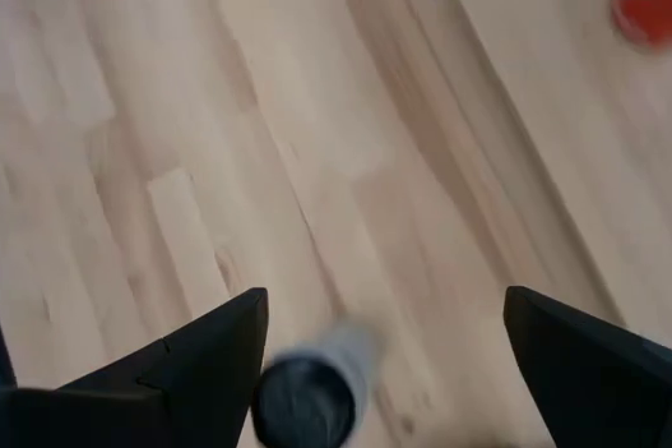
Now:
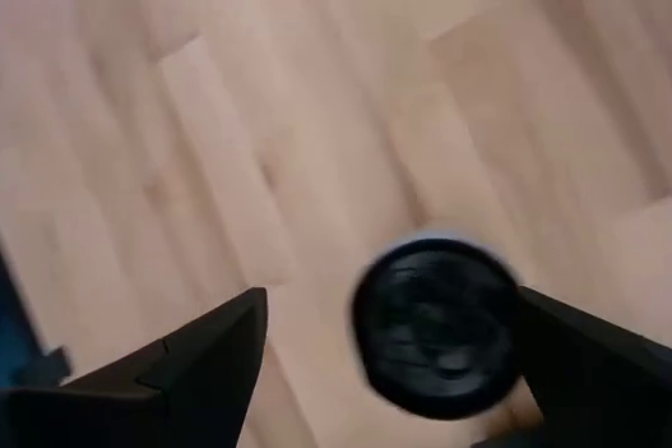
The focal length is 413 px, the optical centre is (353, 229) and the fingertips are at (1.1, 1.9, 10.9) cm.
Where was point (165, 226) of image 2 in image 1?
[140, 309]
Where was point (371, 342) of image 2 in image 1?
[264, 413]
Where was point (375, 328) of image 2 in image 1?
[270, 403]
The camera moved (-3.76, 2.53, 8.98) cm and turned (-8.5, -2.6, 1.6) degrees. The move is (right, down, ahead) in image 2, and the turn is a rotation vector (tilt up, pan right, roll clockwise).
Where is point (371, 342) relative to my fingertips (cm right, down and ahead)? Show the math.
Match in image 1: (264, 413)
Lens distortion: small
Without the rotation = (264, 413) rotated by (8.5, 2.6, -1.6) degrees = (292, 344)
Shift in x = 292 - 371 = -79 px
Pixels from centre = 292 - 353 = -61 px
Depth = (focal length * move right - pixels from centre * move ahead) / shift = (413 * (-3.76) - (-61) * 8.98) / (-79) = (-1552.88 - (-547.78)) / (-79) = -1005.1 / (-79) = 12.7 cm
Right of the camera = (x - centre x) * depth / focal length = (371 - 353) * 12.7 / 413 = 0.6 cm
Down from the camera = (y - centre y) * depth / focal length = (342 - 229) * 12.7 / 413 = 3.5 cm
From the fingertips = (right, down, depth) - fingertips = (0.6, 3.5, 12.7) - (1.1, 1.9, 10.9) = (-0.5, 1.6, 1.8) cm
Between the fingers? no
